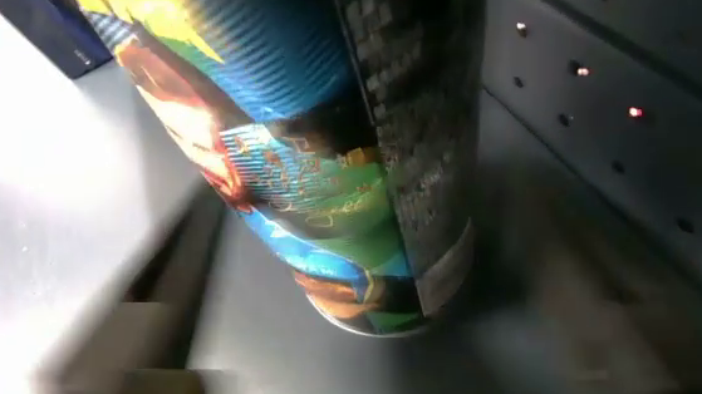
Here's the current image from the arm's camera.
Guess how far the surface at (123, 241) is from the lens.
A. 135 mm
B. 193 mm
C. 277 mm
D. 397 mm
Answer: B
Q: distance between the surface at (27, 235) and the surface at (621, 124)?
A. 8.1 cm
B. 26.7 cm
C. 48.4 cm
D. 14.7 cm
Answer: B
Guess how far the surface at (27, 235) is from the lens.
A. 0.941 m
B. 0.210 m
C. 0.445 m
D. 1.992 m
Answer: B
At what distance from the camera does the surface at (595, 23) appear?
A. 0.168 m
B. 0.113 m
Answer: B
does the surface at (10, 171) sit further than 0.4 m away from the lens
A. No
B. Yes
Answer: A
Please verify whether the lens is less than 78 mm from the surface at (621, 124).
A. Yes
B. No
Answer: B
